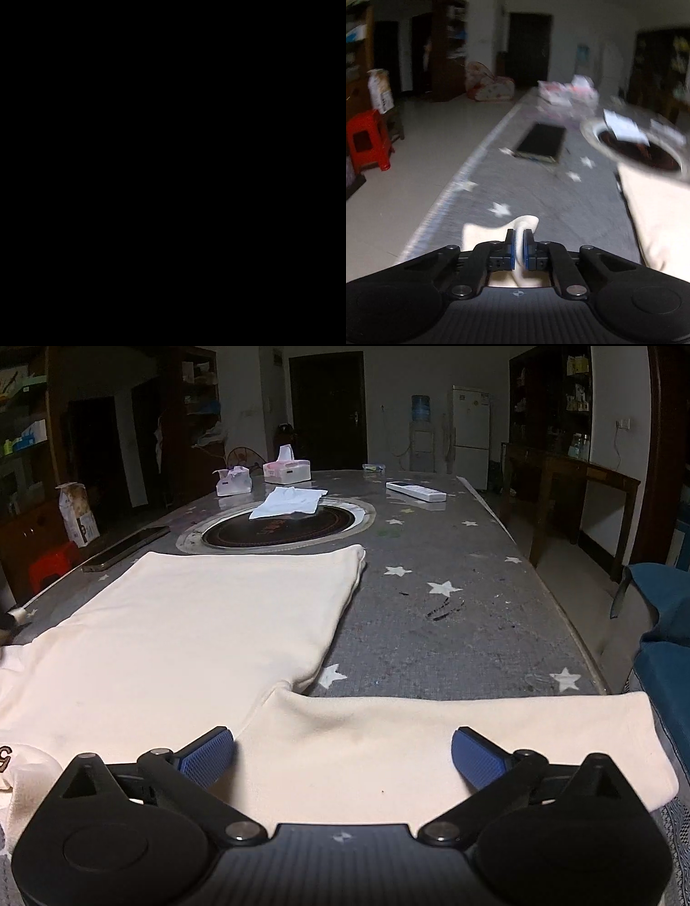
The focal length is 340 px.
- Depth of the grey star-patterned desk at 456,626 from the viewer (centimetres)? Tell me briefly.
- Around 23.7cm.
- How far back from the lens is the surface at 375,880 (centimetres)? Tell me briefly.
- Roughly 4.0cm from the viewpoint.
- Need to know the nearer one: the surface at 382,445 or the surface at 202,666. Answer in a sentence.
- The surface at 202,666 is closest.
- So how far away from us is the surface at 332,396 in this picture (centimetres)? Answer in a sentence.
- It's roughly 392.5cm from the lens.
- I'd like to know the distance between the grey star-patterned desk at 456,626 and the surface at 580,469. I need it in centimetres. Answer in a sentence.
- I get 208.0cm.
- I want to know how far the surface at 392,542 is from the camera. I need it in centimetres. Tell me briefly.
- 38.7cm.
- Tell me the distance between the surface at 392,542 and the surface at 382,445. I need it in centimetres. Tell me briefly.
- Best guess: 457.7cm.
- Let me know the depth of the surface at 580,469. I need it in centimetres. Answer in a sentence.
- I'd say 150.8cm.
